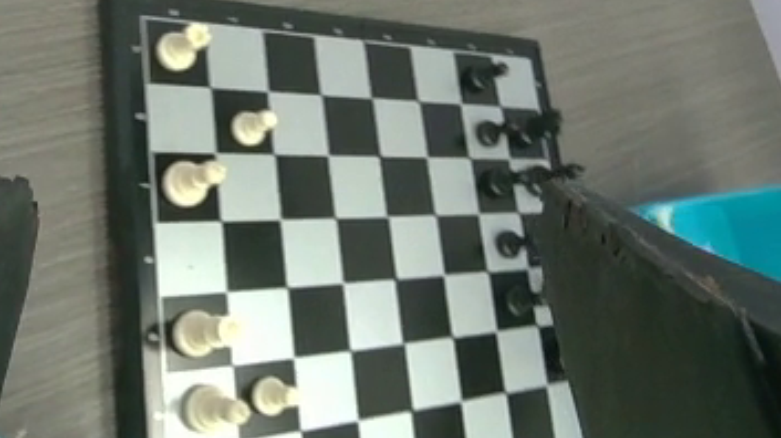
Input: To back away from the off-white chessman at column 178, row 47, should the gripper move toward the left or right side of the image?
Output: right
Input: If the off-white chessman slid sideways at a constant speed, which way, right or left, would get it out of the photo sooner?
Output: left
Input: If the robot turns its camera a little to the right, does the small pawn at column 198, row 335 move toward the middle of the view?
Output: no
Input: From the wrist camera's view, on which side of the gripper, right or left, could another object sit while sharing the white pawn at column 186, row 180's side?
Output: left
